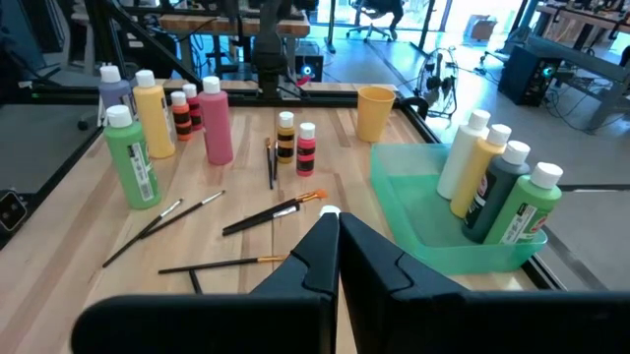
After rotating the picture half a turn, is the green paint bottle @ column 123, row 131 on the right or left of the yellow bottle @ column 488, row 147?

right

To close the gap between the white cap @ column 517, row 148 and the green paint bottle @ column 123, row 131 by moving only the green paint bottle @ column 123, row 131, which way should the arm slide it in the image, right or left?

right

